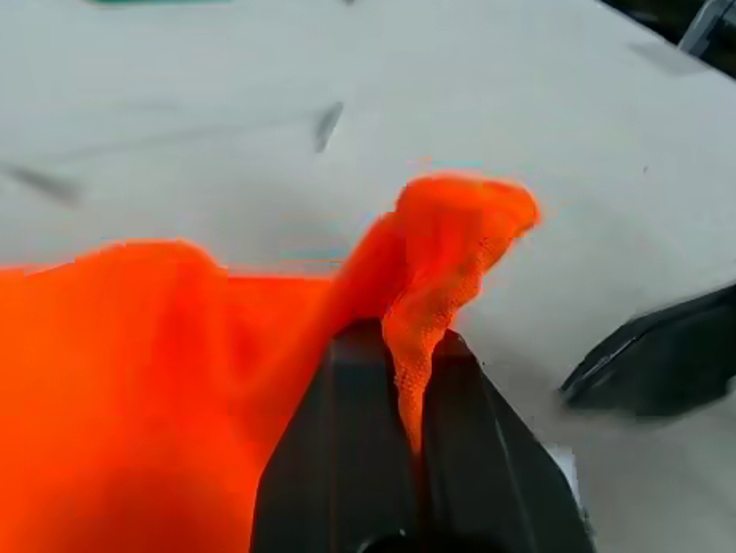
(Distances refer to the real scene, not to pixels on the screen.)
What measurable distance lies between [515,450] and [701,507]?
175 mm

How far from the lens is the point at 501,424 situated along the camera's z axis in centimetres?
6.7

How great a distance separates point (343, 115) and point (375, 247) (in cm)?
24.3

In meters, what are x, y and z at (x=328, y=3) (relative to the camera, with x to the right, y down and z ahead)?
(-0.027, -0.185, 0.430)

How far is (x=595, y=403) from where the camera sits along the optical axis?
163mm

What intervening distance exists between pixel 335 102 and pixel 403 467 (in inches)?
11.42

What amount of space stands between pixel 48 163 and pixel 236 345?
0.465 ft

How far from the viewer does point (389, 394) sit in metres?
0.069

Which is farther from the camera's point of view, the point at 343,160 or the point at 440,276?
the point at 343,160

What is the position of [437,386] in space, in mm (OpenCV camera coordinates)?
(8, 12, 70)

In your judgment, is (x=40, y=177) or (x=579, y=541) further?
(x=40, y=177)

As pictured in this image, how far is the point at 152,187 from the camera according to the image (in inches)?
9.22

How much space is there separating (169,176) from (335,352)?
0.190 metres

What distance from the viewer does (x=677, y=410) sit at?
0.174 meters

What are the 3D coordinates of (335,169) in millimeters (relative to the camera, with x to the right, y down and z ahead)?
(-15, -47, 282)

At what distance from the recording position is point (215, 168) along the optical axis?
25.6cm

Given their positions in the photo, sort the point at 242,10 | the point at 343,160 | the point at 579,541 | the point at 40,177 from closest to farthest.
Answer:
the point at 579,541
the point at 40,177
the point at 343,160
the point at 242,10

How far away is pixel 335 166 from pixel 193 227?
0.083 m

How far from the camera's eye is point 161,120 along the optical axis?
269 millimetres

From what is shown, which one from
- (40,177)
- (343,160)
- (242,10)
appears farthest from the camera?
(242,10)

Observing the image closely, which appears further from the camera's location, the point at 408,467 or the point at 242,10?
the point at 242,10

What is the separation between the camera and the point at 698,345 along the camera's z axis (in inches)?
6.41

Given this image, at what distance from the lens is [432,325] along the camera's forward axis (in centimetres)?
7.4
